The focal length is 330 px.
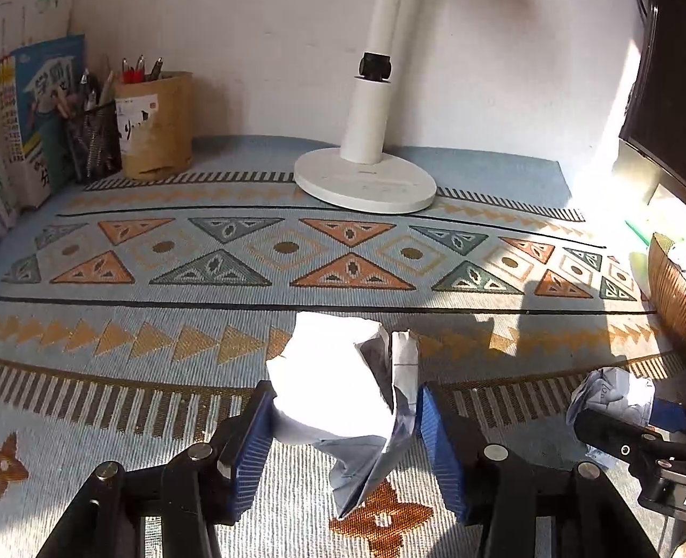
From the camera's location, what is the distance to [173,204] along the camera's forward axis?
0.28 metres

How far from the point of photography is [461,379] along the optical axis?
17.1 centimetres

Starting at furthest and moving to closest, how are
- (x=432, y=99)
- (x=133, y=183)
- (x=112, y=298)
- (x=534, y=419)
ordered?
(x=432, y=99)
(x=133, y=183)
(x=112, y=298)
(x=534, y=419)

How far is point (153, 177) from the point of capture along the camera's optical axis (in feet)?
1.04

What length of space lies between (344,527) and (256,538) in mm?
36

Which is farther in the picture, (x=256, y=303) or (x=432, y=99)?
(x=432, y=99)

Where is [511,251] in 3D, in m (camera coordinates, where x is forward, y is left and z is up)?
(0.292, -0.164, 0.029)

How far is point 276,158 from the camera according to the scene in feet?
1.25

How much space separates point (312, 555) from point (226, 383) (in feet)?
0.30

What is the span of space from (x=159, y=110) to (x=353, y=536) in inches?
15.11

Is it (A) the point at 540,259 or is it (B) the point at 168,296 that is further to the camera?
(A) the point at 540,259

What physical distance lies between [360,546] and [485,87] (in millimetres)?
499

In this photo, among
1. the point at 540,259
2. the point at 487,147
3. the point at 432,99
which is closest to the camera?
the point at 540,259

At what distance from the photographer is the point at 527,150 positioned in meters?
0.43

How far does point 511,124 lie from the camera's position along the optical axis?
40.5cm

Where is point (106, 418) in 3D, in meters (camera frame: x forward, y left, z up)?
(0.121, 0.118, -0.066)

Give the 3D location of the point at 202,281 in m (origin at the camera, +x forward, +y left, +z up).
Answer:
(0.206, 0.093, -0.001)

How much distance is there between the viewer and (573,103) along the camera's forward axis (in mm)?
372

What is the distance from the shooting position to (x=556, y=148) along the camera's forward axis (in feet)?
1.39

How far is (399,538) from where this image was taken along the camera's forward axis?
10.3 centimetres

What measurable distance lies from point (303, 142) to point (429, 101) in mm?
178

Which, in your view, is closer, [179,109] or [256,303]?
[256,303]

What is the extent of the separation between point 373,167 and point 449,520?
335 millimetres
